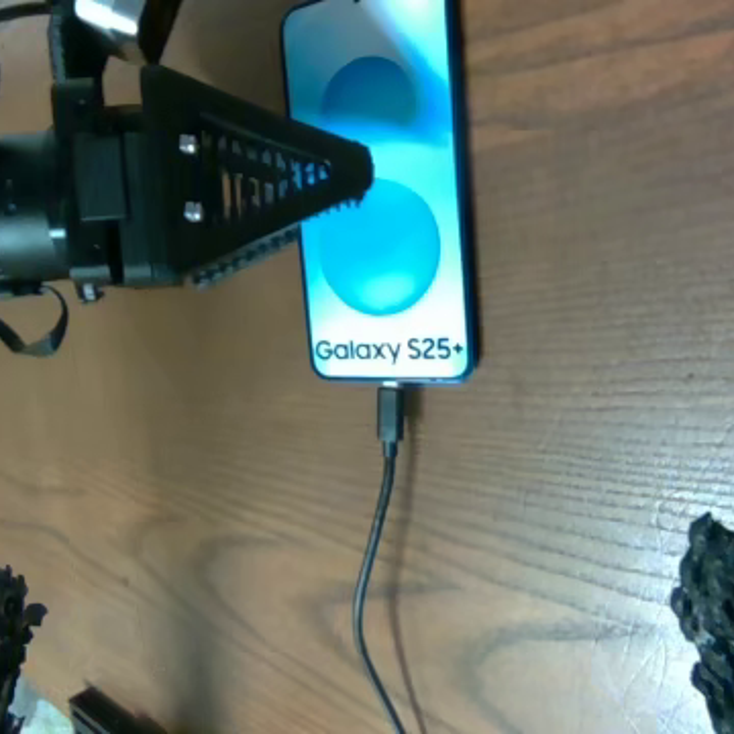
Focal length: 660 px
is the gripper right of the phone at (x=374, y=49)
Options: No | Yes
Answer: No
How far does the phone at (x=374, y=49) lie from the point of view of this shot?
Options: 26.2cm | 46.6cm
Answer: 26.2cm
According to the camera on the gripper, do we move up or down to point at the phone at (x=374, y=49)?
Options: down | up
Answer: up
